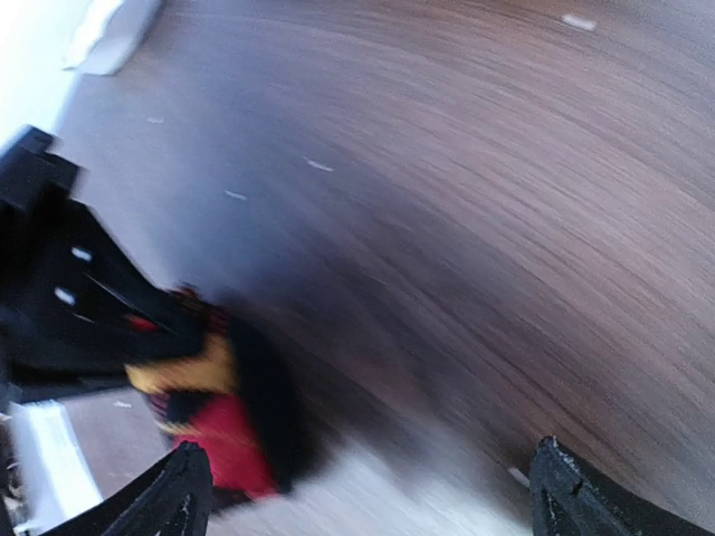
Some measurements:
Looking at this photo, what's the depth of the spot at (506, 411)?
A) 16.2 centimeters
B) 10.1 centimeters
C) 6.2 centimeters
B)
Depth to the spot at (559, 353), please.
A) 13.9 centimeters
B) 4.5 centimeters
C) 9.6 centimeters
D) 6.6 centimeters
C)
How far would I have to move to get from the spot at (82, 292) to the spot at (91, 267) in a straight line?
1.5 centimeters
Camera distance of the spot at (332, 227)?
A) 24.4 centimeters
B) 13.7 centimeters
C) 43.5 centimeters
B)
Of the spot at (82, 292) and the spot at (149, 326), which sits deeper in the scene?
A) the spot at (82, 292)
B) the spot at (149, 326)
B)
What's the straight distance from the spot at (492, 54) over to the spot at (149, 326)?
A) 8.0 centimeters
B) 16.1 centimeters
B)
